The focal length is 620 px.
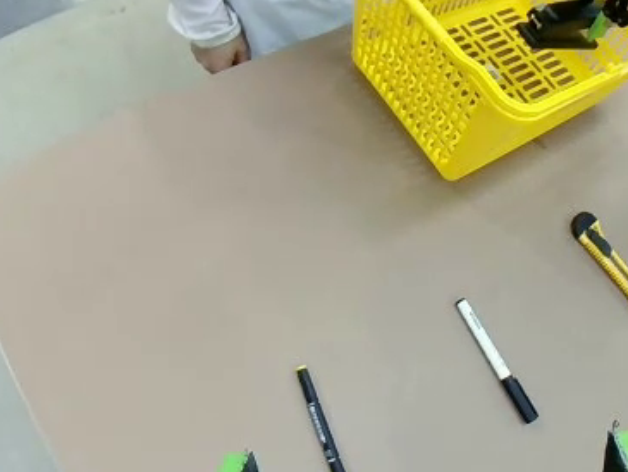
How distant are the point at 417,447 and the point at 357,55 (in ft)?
1.33

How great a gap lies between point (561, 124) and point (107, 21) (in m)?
1.48

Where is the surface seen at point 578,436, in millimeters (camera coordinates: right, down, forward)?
(258, 197, 553)

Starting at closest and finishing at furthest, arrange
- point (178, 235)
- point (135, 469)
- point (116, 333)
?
point (135, 469) → point (116, 333) → point (178, 235)

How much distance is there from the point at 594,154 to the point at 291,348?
437 millimetres

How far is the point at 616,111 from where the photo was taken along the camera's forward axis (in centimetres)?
73.7

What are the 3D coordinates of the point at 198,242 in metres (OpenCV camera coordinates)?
(-0.108, 0.005, 0.578)

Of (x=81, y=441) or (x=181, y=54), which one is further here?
(x=181, y=54)

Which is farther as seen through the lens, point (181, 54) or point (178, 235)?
point (181, 54)

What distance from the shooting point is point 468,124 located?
0.53 m

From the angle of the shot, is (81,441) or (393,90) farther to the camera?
(393,90)

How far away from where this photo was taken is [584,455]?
54.5 cm

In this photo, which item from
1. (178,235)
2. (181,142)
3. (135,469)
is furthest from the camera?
(181,142)

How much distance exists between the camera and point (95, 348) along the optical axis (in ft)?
1.72

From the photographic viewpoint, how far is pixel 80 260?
0.55m

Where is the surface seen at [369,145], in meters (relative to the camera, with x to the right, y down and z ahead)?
(0.057, -0.095, 0.648)

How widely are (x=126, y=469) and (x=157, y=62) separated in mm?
1418

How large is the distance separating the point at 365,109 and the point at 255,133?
0.409 ft

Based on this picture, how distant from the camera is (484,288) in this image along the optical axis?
23.72 inches

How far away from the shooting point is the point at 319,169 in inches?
24.72

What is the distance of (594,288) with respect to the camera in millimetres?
623

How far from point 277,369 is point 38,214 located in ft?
0.90

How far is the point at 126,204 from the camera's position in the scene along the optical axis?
0.58 meters
